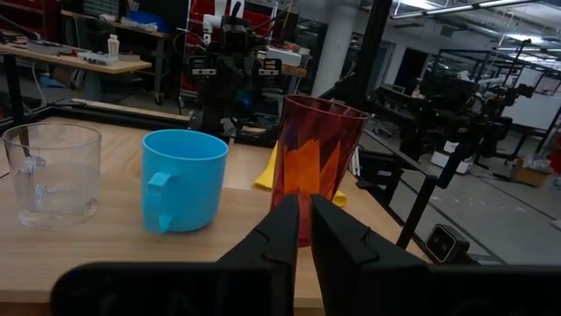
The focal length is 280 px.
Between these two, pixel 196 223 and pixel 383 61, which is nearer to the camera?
pixel 196 223

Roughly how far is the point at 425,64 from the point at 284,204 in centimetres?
536.5

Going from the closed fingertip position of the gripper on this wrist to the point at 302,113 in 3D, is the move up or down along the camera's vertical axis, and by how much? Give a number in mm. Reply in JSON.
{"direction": "up", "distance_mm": 62}

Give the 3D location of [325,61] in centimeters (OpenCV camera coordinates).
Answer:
(73.6, -171.0, 484.6)

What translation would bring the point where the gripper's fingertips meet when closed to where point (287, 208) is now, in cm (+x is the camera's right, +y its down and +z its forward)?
(-0.9, -0.4, -2.0)

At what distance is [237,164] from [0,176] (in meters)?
0.372

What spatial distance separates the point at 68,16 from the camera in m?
3.762

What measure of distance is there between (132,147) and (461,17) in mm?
5212

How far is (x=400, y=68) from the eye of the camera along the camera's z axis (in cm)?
475.2

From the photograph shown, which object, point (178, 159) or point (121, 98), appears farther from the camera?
point (121, 98)

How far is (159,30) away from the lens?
4154 millimetres

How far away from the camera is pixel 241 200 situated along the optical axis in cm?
39.5

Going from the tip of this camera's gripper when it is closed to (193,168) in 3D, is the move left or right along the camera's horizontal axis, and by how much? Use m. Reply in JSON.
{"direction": "left", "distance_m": 0.093}

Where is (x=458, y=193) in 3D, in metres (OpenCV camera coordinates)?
(2.110, 0.387, 3.372)

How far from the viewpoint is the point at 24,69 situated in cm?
345.1

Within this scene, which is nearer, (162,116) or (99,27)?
(162,116)

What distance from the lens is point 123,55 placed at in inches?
87.29

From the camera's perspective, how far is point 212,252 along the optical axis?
0.288m

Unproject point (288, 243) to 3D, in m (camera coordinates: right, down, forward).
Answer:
(0.001, 0.020, 0.068)

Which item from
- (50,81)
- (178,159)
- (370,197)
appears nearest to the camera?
(178,159)

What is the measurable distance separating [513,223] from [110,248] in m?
3.727

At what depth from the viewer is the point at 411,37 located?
15.054 ft

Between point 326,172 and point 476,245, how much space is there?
2.663 meters

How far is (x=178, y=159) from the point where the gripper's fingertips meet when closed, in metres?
0.180

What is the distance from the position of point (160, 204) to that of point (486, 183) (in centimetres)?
487.0

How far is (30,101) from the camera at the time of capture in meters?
2.337

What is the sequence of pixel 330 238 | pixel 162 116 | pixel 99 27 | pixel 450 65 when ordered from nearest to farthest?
1. pixel 330 238
2. pixel 162 116
3. pixel 99 27
4. pixel 450 65
